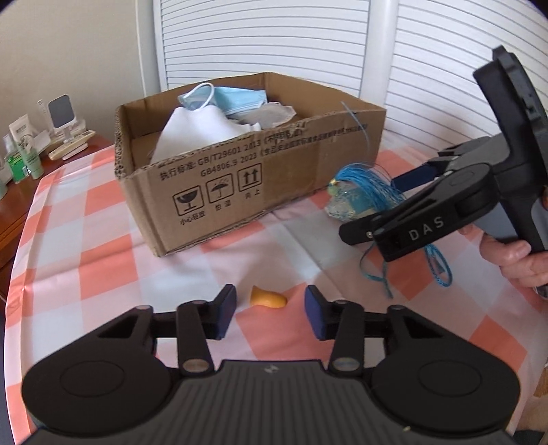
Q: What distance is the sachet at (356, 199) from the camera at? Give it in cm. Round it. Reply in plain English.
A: The distance between the lens and the sachet at (356, 199) is 20 cm.
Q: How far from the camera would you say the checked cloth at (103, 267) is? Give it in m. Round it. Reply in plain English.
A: The checked cloth at (103, 267) has a depth from the camera of 0.18 m.
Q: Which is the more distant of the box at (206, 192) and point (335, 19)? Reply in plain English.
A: Of the box at (206, 192) and point (335, 19), the one sitting further away is point (335, 19).
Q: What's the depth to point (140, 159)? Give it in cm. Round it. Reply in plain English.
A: The range from the camera to point (140, 159) is 27 cm.
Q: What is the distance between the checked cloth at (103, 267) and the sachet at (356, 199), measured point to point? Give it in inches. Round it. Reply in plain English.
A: Straight-line distance, the checked cloth at (103, 267) to the sachet at (356, 199): 9 in.
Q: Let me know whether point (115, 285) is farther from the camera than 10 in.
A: No
